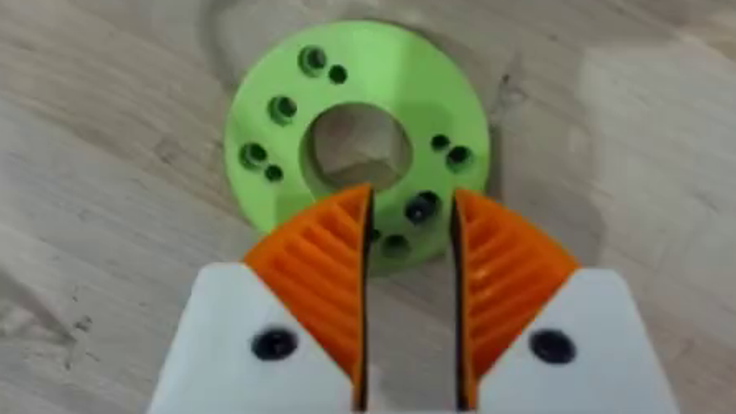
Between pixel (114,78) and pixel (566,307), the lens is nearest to pixel (566,307).
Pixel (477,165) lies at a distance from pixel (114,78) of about 5 inches.
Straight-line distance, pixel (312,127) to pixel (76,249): 4 inches.
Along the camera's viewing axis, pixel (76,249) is 9 inches out.
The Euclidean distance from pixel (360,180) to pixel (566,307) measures 4 inches.
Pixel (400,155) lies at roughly 9 inches from the camera.
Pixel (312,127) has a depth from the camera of 8 inches.
